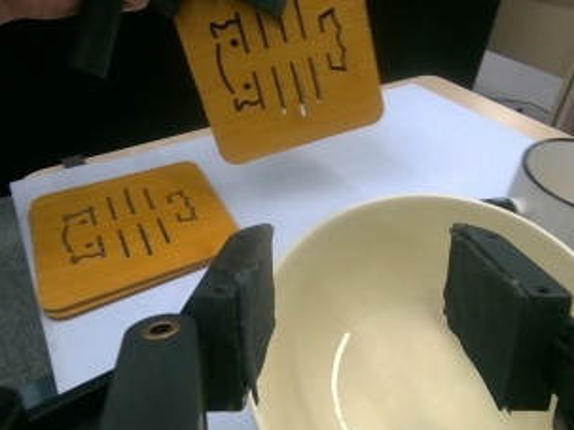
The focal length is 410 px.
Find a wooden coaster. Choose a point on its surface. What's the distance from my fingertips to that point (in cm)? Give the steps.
Where the fingertips would meet: at (356, 259), depth ≈ 11.2 cm
Wooden coaster: at (287, 78), depth ≈ 31.7 cm
Forward = object depth − fingertip depth = 31.7 − 11.2 = 20.5 cm
Right of the fingertips ≈ -3.7 cm
Down from the fingertips ≈ -12.5 cm
Distance = √(forward² + right² + down²) = √(20.5² + (-3.7)² + (-12.5)²) = 24.3 cm
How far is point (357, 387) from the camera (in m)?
0.181
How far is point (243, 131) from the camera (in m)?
0.321
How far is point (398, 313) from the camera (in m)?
0.196
